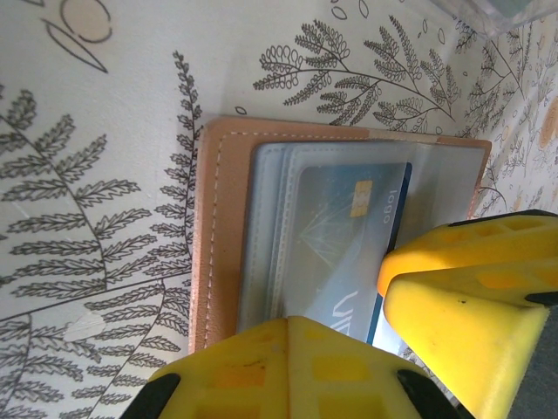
Input: I'm trying to figure out if the point at (x=530, y=319) or the point at (x=406, y=239) is closer to the camera. Which?
Output: The point at (x=530, y=319) is nearer.
Input: which of the holder seen at (x=218, y=228) and the blue card seen at (x=341, y=218) does the camera see from farther away
Output: Farther: the blue card
Input: From where this photo was taken, how far away is the point at (x=289, y=346) in centimeters?
Output: Somewhere near 7.4 cm.
Input: Please compute the straight-line distance between the blue card seen at (x=341, y=218) and the holder seen at (x=218, y=228). In centimeters, please.
Output: Estimated: 4.0 cm.
Input: camera to the point at (x=514, y=288) distance pls
In centimeters, please.
Output: 8.5 cm from the camera.
Input: How far is the point at (x=514, y=288) away from the point at (x=406, y=239) in centimeters?
Output: They're about 5.4 cm apart.
